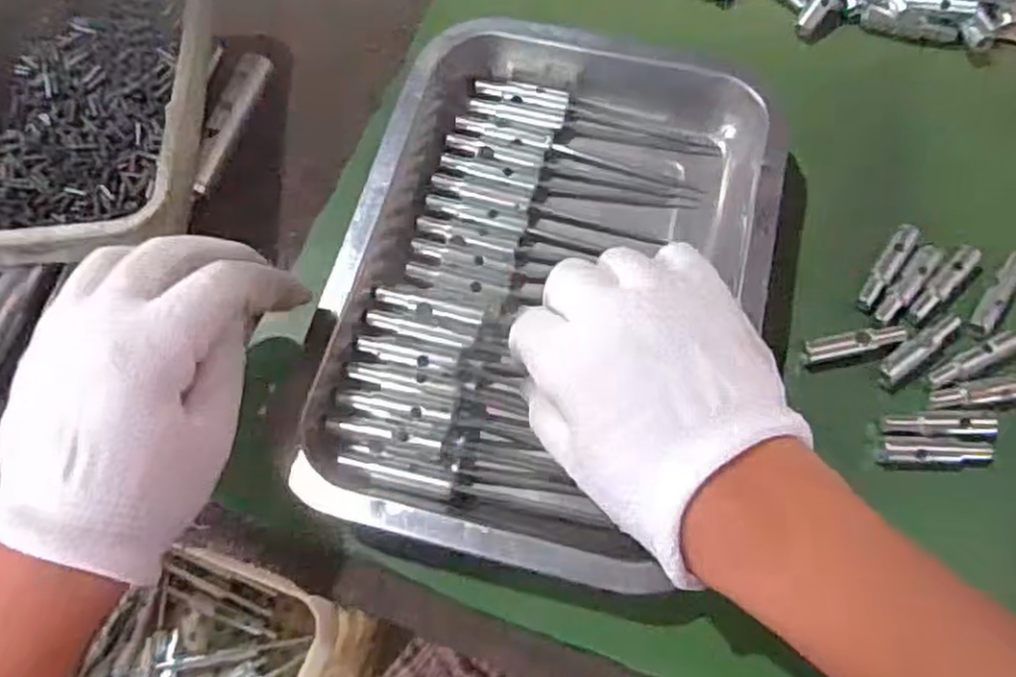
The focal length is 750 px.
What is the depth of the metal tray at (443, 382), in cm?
34.9
